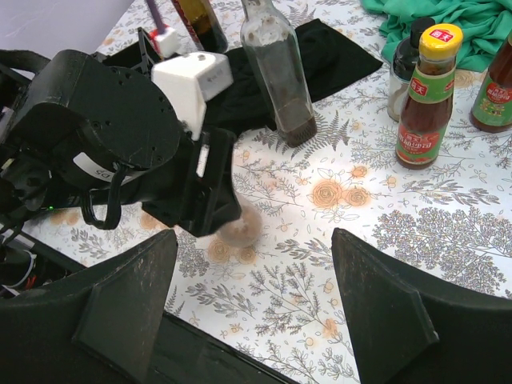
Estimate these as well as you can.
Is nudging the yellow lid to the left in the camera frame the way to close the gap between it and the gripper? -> Yes
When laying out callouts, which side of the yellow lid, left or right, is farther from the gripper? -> Right
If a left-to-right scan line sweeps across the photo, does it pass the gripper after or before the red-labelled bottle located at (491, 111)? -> Before
